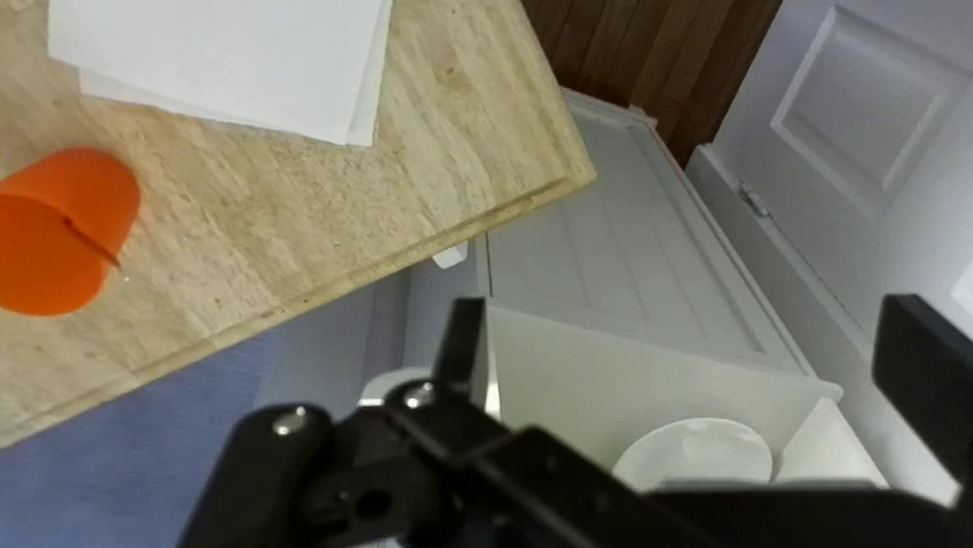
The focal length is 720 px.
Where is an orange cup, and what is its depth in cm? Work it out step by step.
Pixel: (33, 236)
Edges: (16, 173), (85, 304)
Size in pixels = √((85 − 16)² + (304 − 173)²) = 148 px
Physical size ≈ 7.7 cm
Distance from the camera = focal length × physical size / size in pixels = 720 × 7.7 / 148 = 37.5 cm
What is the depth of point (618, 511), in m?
0.083
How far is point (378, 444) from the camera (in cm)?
11.2
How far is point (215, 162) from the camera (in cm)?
45.2
